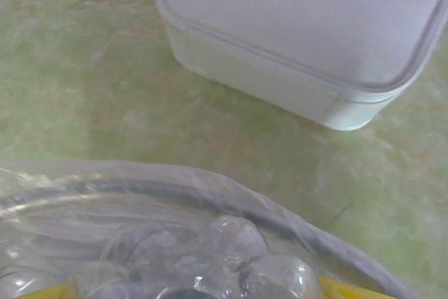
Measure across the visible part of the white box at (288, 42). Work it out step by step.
Actual span ≈ 24.2 cm
Edges: (170, 42), (436, 42)
Span in pixels = 436 - 170 = 266 px
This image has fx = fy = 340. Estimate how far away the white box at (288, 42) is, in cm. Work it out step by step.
Distance = focal length * actual span / span in pixels = 340 * 24.2 / 266 = 30.9 cm
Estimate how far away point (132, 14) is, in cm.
44.3
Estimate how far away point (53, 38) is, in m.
0.455
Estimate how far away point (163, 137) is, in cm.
40.4
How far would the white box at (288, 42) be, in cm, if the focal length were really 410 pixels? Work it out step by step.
Distance = focal length * actual span / span in pixels = 410 * 24.2 / 266 = 37.3 cm
